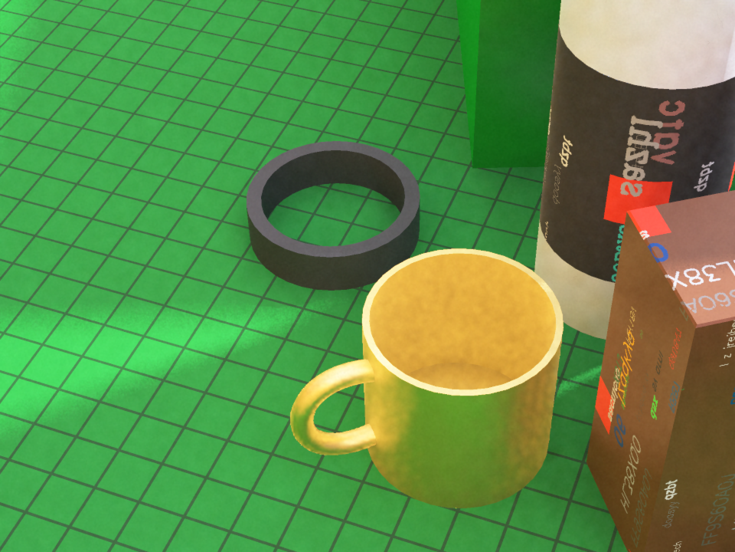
Give the range difference of the mug at (452, 346) relative to pixel (628, 22). I need it in inches. A rough figure will do. Answer: Around 4 in
In terms of distance to the camera, which is greater: pixel (681, 197) or pixel (465, 152)? Answer: Pixel (465, 152)
For this image, determine the depth of pixel (449, 293). I need it in inches. A rough figure will do. Answer: Around 24 in
How far away from the viewer does pixel (373, 325) sit (inches)? A rough figure will do. Answer: Around 23 in
Depth estimate for pixel (720, 494), please. I need it in inches. A rough figure will do. Answer: Around 21 in
Estimate depth: pixel (412, 398). I need it in inches. A rough figure will do. Answer: Around 22 in
